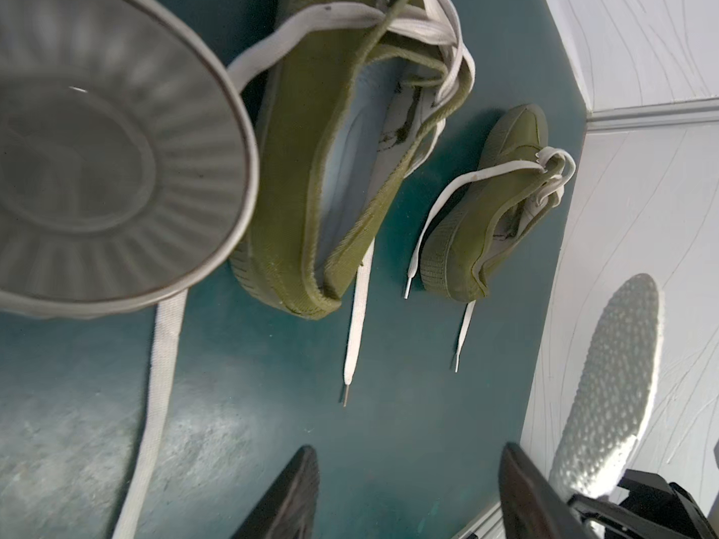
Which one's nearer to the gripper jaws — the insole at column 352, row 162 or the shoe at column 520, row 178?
the insole
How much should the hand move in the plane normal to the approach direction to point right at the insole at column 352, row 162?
left by 3.9 cm, up by 4.8 cm
